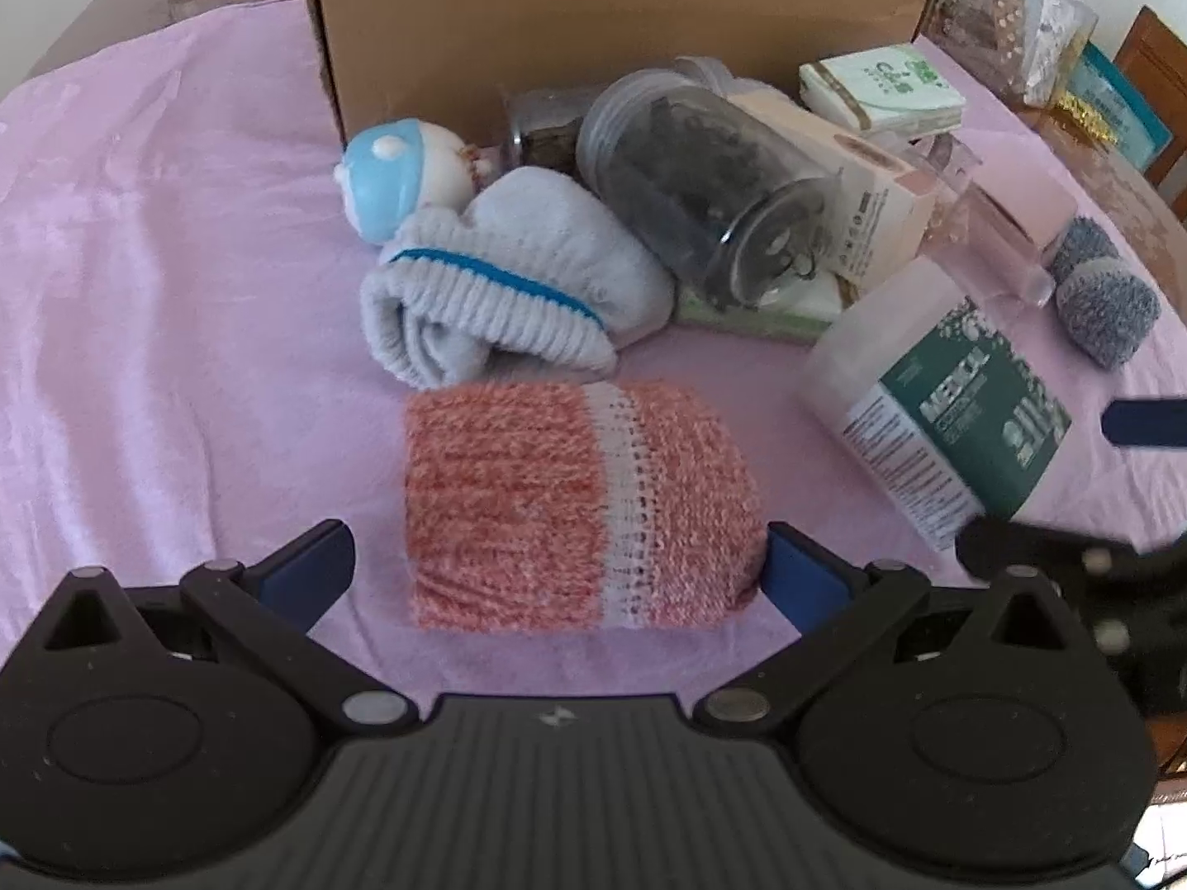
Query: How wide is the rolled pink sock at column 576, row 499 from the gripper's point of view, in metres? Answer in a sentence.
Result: The width across the rolled pink sock at column 576, row 499 works out to 0.080m.
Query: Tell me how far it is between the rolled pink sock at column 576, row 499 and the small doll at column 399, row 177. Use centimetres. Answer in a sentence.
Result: The estimated distance from the small doll at column 399, row 177 to the rolled pink sock at column 576, row 499 is 12.1cm.
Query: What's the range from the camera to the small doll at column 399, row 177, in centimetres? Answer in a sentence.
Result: In this image, the depth of the small doll at column 399, row 177 is roughly 18.7cm.
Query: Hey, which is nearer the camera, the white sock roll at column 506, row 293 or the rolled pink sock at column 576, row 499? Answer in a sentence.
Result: Of the white sock roll at column 506, row 293 and the rolled pink sock at column 576, row 499, the camera is closer to the rolled pink sock.
